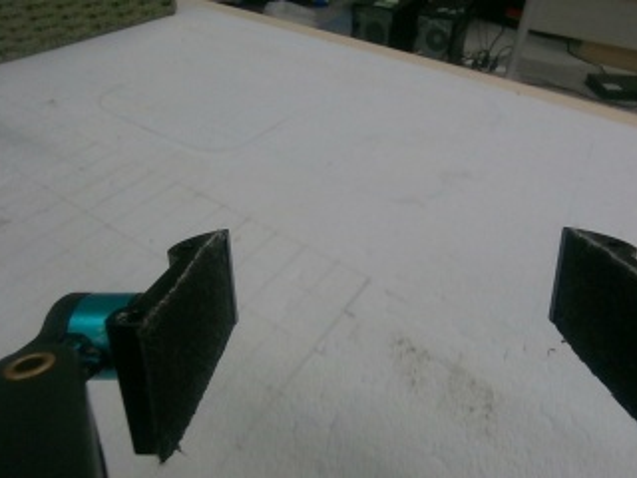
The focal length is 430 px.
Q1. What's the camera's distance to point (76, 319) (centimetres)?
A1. roughly 7.5 cm

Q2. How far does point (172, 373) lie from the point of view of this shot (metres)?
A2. roughly 0.072 m

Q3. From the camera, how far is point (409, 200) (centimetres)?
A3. roughly 26.0 cm

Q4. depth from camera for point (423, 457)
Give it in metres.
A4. roughly 0.153 m

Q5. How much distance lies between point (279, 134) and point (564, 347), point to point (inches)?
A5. roughly 8.9 in

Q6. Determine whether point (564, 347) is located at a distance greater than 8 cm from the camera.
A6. yes

